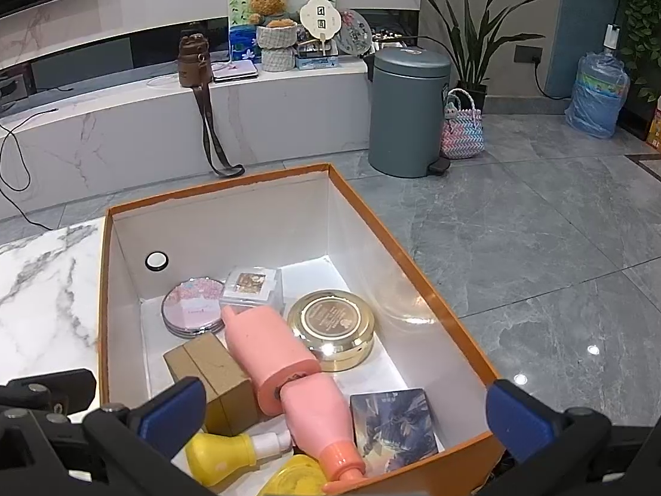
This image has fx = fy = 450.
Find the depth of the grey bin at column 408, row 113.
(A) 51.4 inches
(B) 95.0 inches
(A) 51.4 inches
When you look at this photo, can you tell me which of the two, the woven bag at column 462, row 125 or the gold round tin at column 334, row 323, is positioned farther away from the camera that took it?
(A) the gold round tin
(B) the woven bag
(B) the woven bag
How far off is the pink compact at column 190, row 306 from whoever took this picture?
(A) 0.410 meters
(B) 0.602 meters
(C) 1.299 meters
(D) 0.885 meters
(A) 0.410 meters
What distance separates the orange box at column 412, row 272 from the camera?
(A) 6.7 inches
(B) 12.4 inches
(B) 12.4 inches
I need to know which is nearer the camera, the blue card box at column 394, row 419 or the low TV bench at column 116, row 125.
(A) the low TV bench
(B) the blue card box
(B) the blue card box
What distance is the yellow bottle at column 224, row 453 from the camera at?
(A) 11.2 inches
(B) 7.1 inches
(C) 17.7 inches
(A) 11.2 inches
